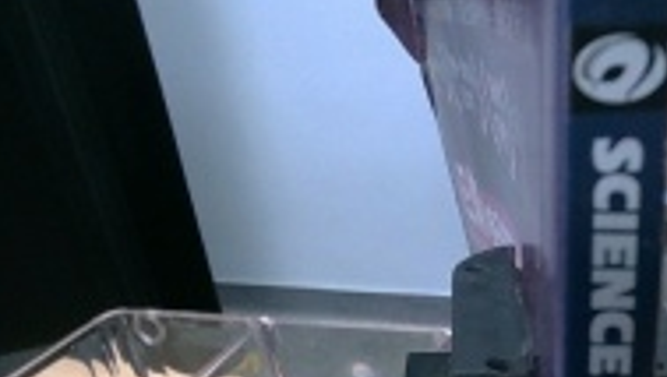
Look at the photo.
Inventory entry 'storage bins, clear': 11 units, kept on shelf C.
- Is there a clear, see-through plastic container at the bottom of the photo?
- Yes, a clear plastic container is at the bottom.
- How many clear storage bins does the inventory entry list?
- The entry lists 11 units of clear storage bins.
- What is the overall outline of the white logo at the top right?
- Roughly round, with swirls
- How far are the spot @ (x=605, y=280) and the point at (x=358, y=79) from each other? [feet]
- 5.2 feet
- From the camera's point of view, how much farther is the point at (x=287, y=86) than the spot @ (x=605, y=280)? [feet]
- 5.4 feet
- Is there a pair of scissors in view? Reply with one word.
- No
